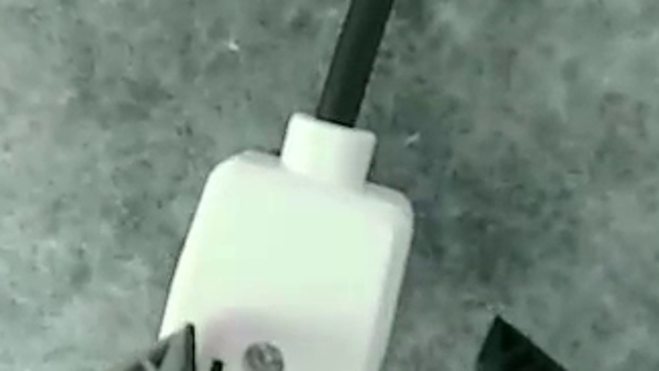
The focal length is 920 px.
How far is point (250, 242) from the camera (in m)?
0.11
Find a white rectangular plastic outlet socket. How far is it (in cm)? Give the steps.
Location: (288, 274)
Opposite edges: (171, 293), (383, 354)
Span in pixels = √((383 - 171)² + (354 - 293)²) = 221 px
True span ≈ 2.7 cm
Depth = focal length × true span / span in pixels = 920 × 2.7 / 221 = 11.2 cm
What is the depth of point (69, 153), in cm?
12.0
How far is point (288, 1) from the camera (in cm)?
11.4
